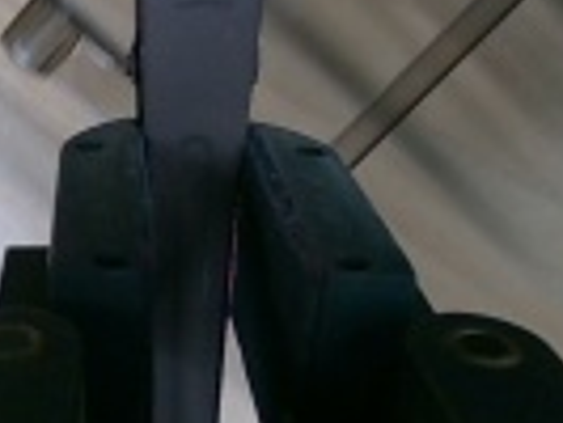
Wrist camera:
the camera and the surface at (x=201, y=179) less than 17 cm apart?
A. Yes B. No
A.
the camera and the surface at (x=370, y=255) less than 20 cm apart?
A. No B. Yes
B.
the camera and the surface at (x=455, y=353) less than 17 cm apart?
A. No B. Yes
B.
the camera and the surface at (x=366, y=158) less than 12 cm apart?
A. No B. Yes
A.
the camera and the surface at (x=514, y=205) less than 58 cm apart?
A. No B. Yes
B.
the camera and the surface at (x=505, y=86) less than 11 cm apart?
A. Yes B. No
B.
